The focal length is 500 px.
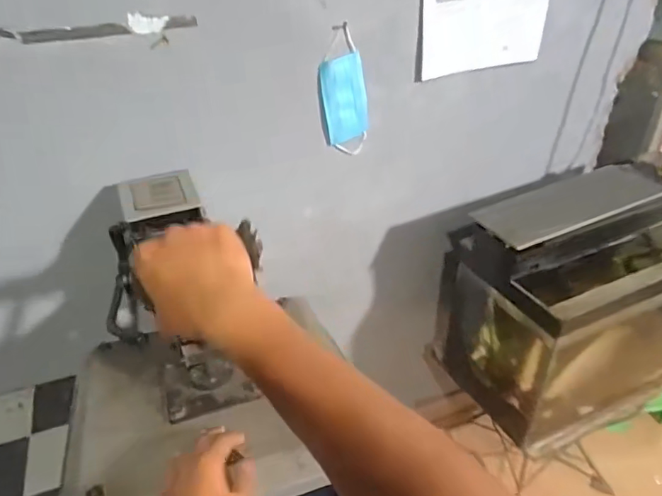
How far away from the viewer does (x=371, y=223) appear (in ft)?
3.982

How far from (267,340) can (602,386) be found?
121.0cm

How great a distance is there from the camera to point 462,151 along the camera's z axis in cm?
132.2

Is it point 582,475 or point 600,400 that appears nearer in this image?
point 600,400

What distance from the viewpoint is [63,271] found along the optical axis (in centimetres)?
104.5

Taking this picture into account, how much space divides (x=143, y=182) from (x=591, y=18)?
1103 mm

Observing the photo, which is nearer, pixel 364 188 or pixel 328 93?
pixel 328 93

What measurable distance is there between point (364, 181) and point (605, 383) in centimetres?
78.3

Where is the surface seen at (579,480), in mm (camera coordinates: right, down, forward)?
(832, 784, 1707)

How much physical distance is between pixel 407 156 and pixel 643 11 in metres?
0.676

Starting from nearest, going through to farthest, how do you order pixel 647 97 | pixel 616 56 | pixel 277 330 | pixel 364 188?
pixel 277 330
pixel 364 188
pixel 616 56
pixel 647 97

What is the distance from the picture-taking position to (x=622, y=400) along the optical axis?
1.298m

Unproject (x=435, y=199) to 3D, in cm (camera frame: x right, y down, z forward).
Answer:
(27.3, -12.8, 132.5)

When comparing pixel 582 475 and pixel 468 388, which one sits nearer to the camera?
pixel 468 388

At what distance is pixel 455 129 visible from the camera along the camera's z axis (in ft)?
4.166

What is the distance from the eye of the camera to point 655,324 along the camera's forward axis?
127.6cm

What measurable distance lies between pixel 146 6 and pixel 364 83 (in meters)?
0.445

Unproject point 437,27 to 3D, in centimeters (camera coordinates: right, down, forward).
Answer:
(22.7, -47.4, 108.8)

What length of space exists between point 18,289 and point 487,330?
106.9 cm

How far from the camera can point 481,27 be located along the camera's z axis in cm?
111.5

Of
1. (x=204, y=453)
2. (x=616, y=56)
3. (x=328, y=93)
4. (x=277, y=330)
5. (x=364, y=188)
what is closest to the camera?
(x=277, y=330)

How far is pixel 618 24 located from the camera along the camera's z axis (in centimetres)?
125.3

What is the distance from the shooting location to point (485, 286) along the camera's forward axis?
1.158 meters
